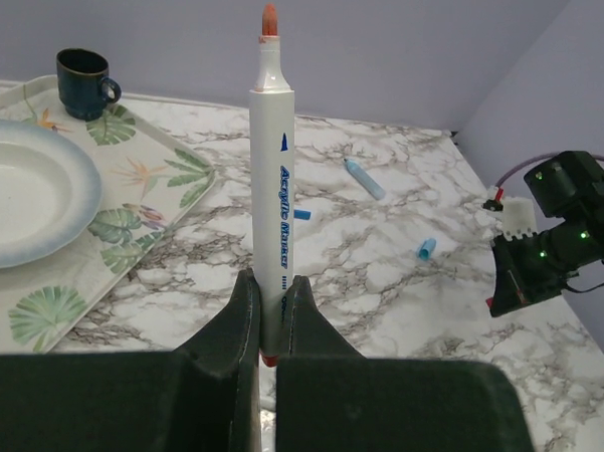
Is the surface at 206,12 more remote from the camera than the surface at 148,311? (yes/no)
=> Yes
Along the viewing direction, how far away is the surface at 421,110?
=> 912 mm
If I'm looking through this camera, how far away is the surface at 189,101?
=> 697 mm
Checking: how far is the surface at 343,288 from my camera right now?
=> 566 mm
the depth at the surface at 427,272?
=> 649 mm
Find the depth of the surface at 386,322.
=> 556 mm
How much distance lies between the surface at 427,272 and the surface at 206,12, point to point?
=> 536 mm
